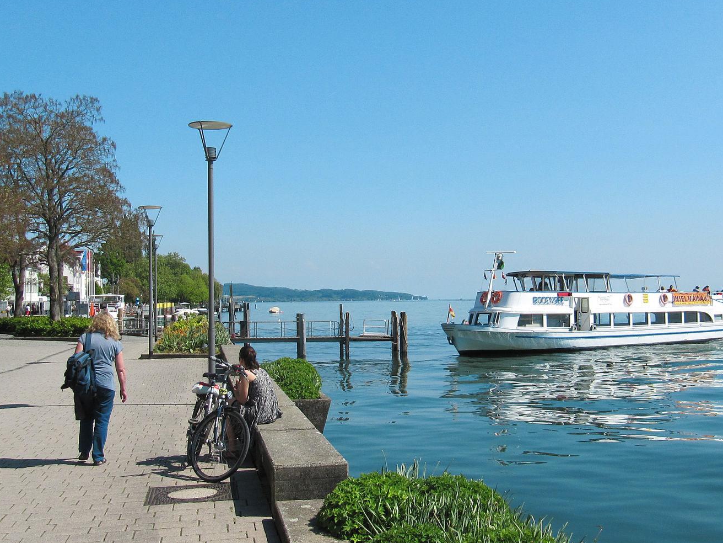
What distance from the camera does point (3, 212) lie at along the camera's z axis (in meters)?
38.7

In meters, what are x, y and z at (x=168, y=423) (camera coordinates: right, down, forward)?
(-2.89, 2.28, 12.81)

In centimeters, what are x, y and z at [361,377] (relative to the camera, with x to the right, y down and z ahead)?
(4, 433, 3423)

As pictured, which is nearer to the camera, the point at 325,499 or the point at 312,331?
the point at 325,499

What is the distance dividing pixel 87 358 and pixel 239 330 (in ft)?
165

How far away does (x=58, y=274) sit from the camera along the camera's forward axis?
46902 millimetres

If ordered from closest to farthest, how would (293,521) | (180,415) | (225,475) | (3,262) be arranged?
(293,521) < (225,475) < (180,415) < (3,262)

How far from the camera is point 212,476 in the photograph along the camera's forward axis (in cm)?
871

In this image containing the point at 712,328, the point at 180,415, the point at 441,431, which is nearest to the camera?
the point at 180,415

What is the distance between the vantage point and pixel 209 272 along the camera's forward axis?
14814 mm

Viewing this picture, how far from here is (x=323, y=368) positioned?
39050mm

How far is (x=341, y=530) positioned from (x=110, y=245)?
45698 mm

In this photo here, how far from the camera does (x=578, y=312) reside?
41250mm

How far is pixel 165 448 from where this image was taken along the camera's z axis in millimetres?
10660

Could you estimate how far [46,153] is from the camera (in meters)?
46.5

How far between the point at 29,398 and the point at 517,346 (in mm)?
26964

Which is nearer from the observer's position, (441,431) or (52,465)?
(52,465)

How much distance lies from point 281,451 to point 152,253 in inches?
943

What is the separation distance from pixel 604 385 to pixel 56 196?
3268 centimetres

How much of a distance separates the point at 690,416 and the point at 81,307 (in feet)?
178

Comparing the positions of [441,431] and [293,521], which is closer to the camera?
[293,521]

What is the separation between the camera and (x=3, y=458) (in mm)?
10197

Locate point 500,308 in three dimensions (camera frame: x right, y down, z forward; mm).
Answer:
(6700, 1800, 39894)
